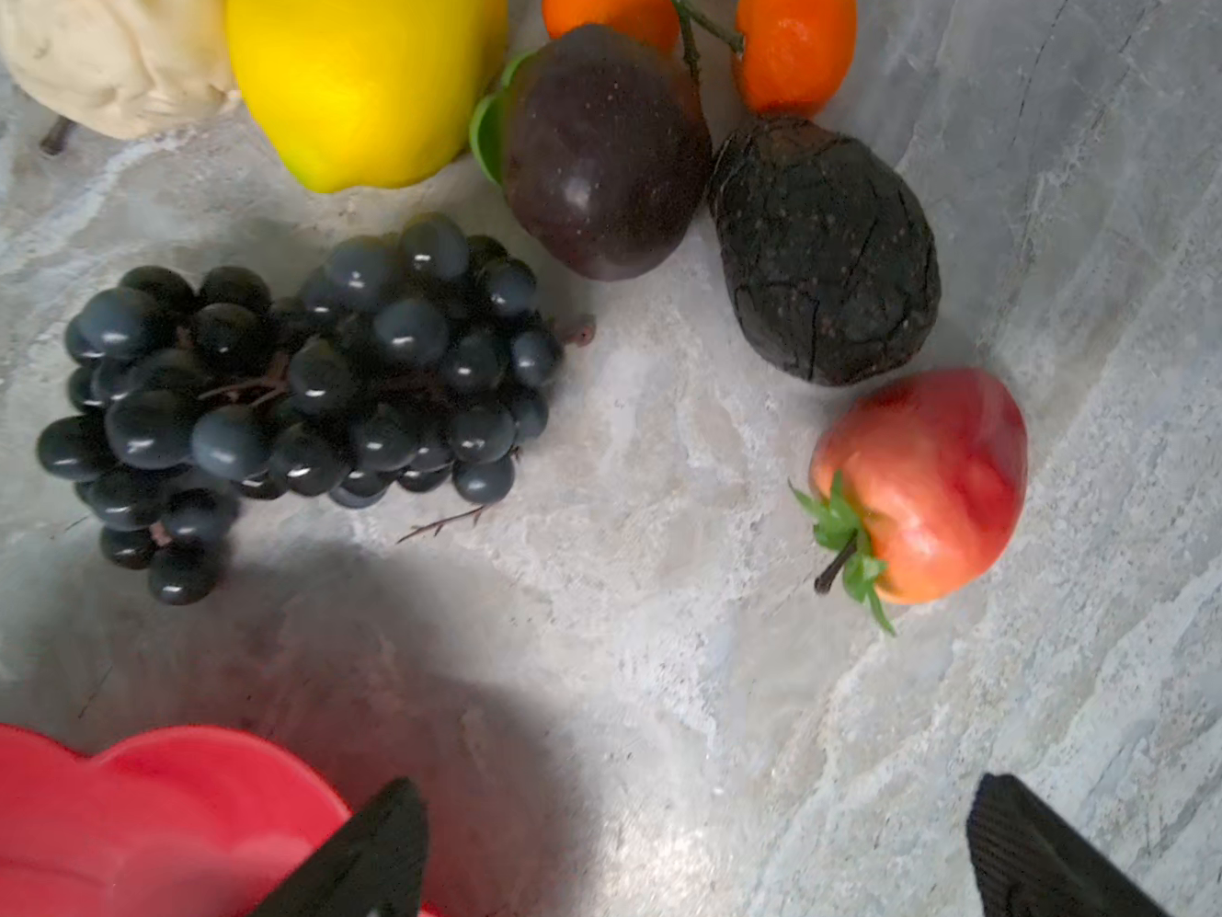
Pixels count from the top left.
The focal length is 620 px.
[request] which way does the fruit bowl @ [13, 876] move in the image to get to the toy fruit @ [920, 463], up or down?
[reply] up
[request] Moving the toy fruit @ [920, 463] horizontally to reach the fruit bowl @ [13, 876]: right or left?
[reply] left
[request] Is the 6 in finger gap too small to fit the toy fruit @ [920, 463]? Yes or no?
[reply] No.
